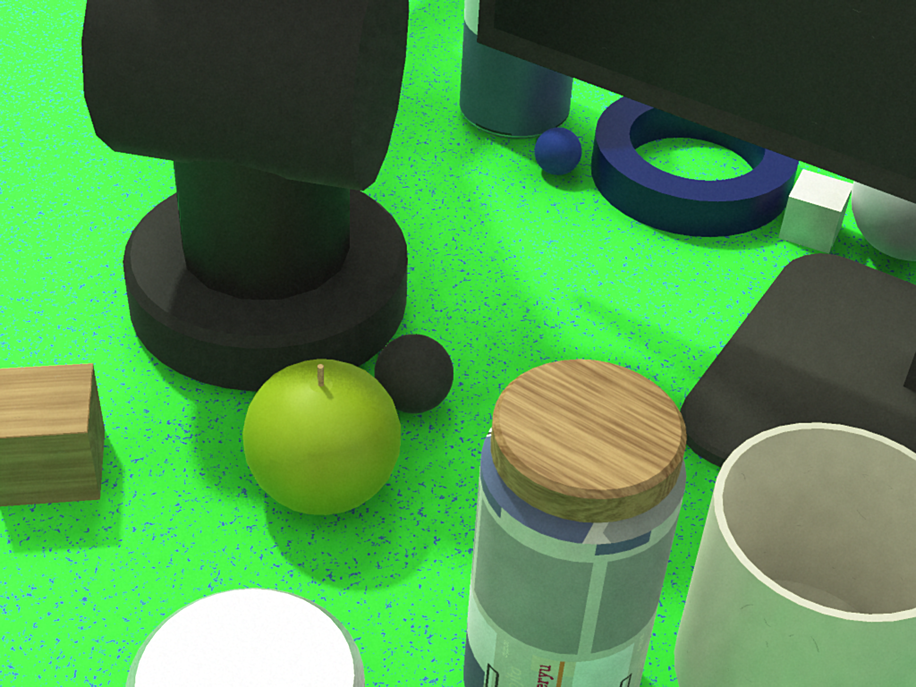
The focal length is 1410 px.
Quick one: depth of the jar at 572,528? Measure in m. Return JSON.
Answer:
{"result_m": 0.436}
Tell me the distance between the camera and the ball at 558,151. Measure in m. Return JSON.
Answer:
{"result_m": 0.778}
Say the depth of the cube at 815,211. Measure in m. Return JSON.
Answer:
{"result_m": 0.743}
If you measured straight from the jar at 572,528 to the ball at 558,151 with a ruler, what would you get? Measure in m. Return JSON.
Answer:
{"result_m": 0.379}
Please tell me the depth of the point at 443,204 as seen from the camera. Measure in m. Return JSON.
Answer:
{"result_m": 0.772}
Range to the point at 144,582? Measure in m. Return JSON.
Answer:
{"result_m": 0.573}
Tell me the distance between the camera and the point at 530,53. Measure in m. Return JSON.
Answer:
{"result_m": 0.664}
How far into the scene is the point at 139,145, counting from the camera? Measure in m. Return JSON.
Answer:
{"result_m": 0.599}
